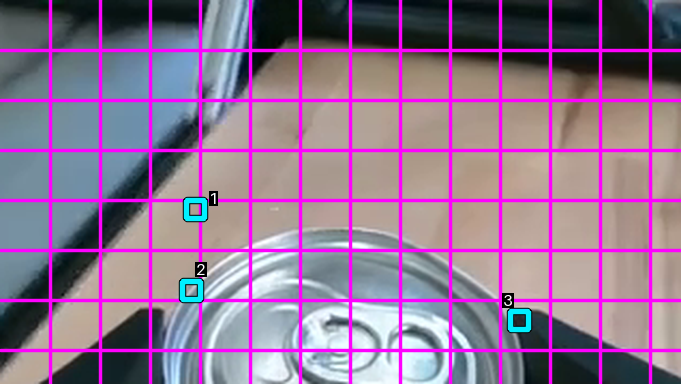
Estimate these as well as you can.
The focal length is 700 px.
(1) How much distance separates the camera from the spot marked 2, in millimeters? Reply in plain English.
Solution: I'd estimate 105 millimetres.
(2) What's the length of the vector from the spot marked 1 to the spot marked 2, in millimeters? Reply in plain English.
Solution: Somewhere around 236 millimetres.
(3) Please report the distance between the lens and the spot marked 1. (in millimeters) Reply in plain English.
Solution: 336 millimetres or so.
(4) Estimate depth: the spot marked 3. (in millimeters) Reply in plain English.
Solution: 102 millimetres from the camera.
